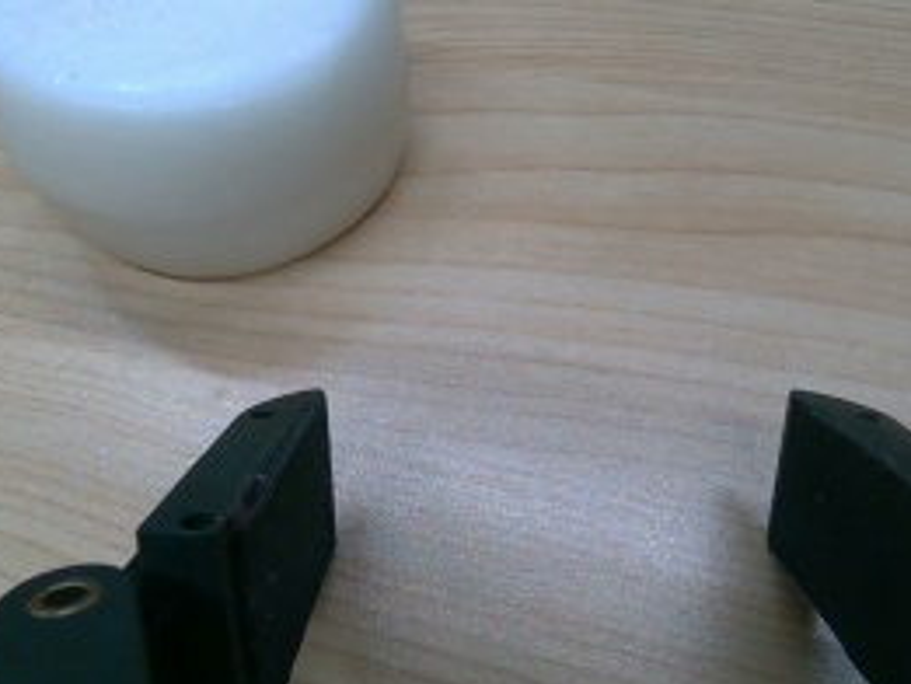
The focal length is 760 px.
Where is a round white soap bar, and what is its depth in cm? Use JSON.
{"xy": [197, 116], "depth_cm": 10.0}
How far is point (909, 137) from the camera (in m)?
0.145
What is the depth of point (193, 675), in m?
0.066
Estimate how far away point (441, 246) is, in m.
0.132
